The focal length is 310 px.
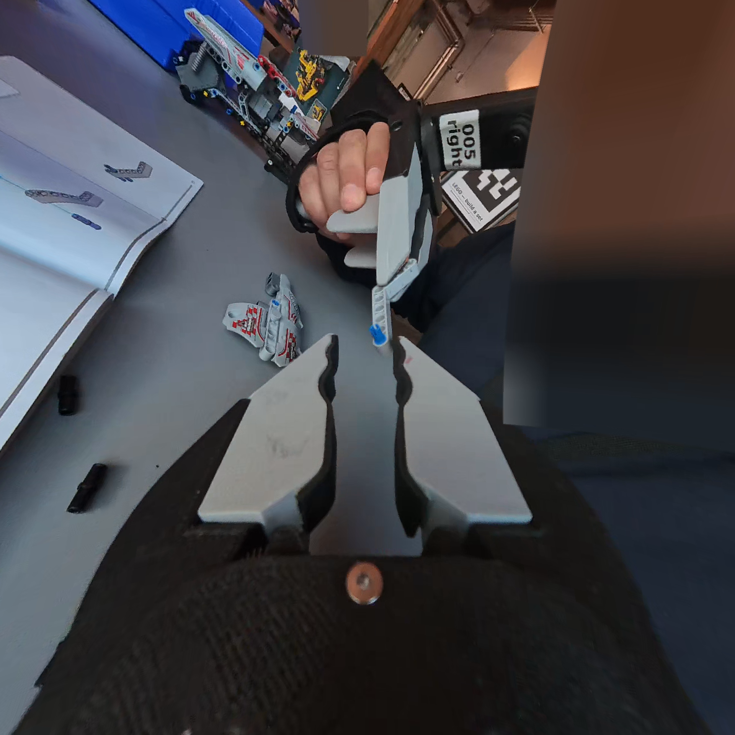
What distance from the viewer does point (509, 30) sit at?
4.379 m

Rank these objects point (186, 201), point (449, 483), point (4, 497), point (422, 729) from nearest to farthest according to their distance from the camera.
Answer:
point (422, 729)
point (449, 483)
point (4, 497)
point (186, 201)

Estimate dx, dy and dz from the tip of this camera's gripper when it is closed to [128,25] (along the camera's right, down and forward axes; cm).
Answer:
(-27.6, -38.0, 20.4)

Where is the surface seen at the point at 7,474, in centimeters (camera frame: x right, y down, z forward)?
(-11.7, 3.5, 10.0)

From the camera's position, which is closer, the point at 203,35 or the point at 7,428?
the point at 7,428

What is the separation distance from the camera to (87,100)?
0.798 ft

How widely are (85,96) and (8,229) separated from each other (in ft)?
0.664

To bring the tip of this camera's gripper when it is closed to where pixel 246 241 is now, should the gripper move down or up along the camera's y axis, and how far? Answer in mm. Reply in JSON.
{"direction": "up", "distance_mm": 98}

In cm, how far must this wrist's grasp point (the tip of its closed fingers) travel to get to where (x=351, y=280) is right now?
25.4

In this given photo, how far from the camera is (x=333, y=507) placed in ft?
0.574

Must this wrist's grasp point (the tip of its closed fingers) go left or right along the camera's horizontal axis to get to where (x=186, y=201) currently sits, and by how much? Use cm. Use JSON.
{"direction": "left", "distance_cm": 14.6}

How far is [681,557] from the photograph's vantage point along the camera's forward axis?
0.577 ft

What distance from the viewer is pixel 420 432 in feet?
0.272

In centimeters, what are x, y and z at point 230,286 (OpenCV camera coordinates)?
(-10.1, -6.0, 22.7)

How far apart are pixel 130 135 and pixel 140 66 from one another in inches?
7.07

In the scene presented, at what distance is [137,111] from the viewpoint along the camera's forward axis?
28.2cm

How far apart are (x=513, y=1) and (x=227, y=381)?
6593 mm

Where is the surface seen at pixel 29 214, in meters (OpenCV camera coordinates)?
(-0.152, -0.069, 0.139)

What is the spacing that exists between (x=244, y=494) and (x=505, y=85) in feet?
19.552

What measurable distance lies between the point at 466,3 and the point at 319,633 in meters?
7.294

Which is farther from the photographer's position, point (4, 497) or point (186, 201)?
point (186, 201)

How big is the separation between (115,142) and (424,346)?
33.5cm

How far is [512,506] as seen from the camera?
6.5cm

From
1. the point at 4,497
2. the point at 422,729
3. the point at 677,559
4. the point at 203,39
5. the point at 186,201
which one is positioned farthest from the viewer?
the point at 203,39

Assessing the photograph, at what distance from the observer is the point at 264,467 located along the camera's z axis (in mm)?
73

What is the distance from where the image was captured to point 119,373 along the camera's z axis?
141 millimetres
